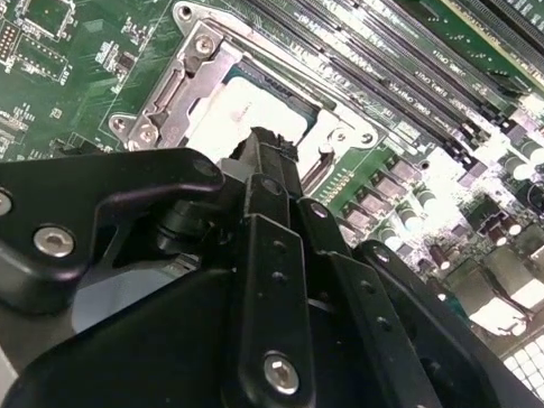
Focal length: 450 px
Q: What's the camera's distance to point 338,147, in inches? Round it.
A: 8 inches
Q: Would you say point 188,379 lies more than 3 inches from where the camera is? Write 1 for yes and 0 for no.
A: 0
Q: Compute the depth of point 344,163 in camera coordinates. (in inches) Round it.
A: 8 inches
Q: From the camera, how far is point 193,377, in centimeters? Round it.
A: 6 centimeters
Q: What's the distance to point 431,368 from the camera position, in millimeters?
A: 101 millimeters
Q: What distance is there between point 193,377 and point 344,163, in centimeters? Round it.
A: 16 centimeters
